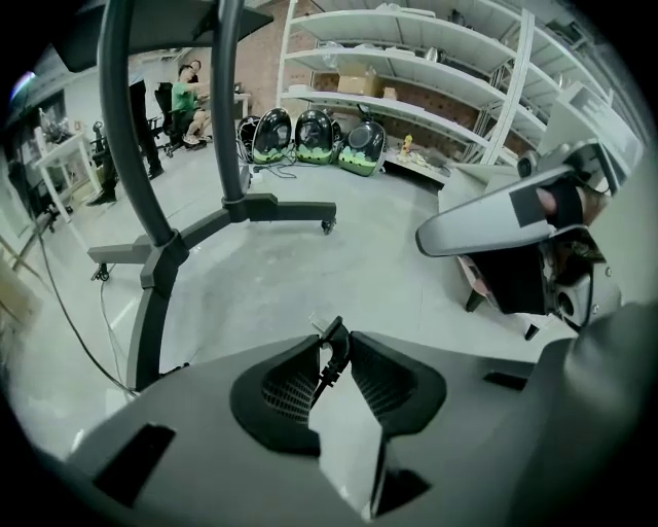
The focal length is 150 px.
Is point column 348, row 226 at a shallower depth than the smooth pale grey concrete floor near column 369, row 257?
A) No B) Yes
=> A)
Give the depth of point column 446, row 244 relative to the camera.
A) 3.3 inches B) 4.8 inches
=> A)
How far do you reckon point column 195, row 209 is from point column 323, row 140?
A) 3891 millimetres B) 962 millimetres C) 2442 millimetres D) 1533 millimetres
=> B)
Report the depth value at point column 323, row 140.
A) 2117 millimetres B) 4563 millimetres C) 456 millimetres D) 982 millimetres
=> D)
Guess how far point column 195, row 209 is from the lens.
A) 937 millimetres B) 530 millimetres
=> B)
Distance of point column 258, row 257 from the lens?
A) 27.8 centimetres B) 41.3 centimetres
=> B)
